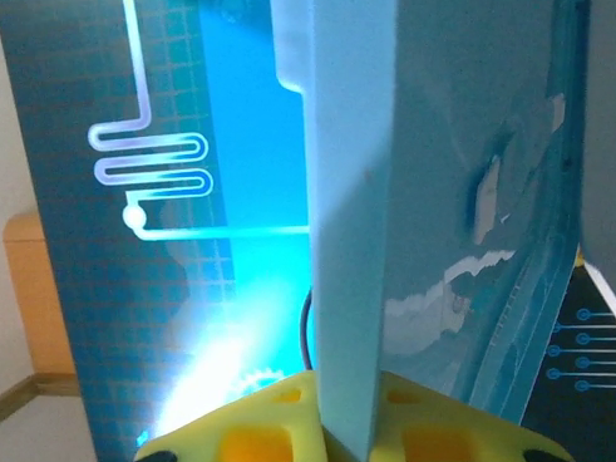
The z-distance from the camera to the point at 129,407 is 907 mm.
Between the point at 231,60 and the thin blue lid at 351,160, the greater distance from the camera belongs to the point at 231,60.
The distance between the lens and the point at 290,343 is 785 mm.
In terms of distance to the camera, between the point at 193,359 and the point at 257,68 the larger belongs to the point at 193,359.
The point at 88,80 sits 762 mm from the camera.
The distance from the camera to the point at 114,156 is 783 mm.
Measured in 3D, the distance from the point at 88,80 to the point at 290,343 is 510 mm.
Measured in 3D, the distance from the thin blue lid at 351,160 to the point at 193,359 is 843 mm.
